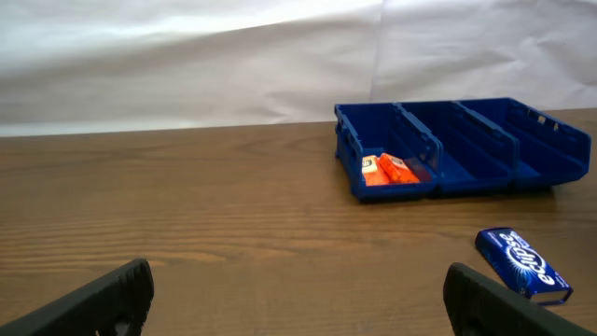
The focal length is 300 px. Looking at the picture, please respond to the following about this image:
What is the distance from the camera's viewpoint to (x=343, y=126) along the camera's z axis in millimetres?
407

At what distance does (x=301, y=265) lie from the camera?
310 millimetres

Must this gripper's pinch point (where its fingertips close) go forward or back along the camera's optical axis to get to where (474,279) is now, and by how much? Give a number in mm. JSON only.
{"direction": "back", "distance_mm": 17}

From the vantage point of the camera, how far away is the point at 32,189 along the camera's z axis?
0.43 m

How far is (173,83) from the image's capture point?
1.806ft

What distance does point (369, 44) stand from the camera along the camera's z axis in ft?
1.75

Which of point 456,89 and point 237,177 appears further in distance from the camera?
point 456,89

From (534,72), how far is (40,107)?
0.94 m

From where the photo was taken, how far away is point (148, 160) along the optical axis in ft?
1.65

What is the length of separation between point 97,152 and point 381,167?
474 mm

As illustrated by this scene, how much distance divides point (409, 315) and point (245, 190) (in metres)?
0.25

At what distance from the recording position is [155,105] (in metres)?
0.57

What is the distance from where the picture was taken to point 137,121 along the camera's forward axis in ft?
1.92

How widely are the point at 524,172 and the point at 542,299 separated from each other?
0.24m

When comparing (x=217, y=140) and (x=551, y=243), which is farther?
(x=217, y=140)

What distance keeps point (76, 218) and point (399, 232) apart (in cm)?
39.6

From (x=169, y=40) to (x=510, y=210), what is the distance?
57.3 cm

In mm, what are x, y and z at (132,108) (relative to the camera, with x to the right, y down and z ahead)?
(-301, -114, 570)

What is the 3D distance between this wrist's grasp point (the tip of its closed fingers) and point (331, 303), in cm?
20.0

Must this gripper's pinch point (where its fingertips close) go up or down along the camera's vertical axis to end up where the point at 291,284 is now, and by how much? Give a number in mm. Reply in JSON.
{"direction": "down", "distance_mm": 75}

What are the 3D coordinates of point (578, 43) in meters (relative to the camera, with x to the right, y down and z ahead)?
(0.536, -0.235, 0.562)

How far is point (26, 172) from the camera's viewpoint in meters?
0.47

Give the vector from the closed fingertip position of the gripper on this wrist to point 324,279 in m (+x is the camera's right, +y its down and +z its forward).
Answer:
(0.031, 0.073, 0.200)

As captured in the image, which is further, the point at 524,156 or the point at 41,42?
the point at 41,42

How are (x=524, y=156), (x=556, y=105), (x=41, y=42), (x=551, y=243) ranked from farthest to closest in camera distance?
(x=556, y=105), (x=41, y=42), (x=524, y=156), (x=551, y=243)

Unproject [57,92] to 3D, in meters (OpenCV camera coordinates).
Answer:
(-0.427, -0.138, 0.545)

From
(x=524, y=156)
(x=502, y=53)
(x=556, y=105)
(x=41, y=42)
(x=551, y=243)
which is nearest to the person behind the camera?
(x=551, y=243)
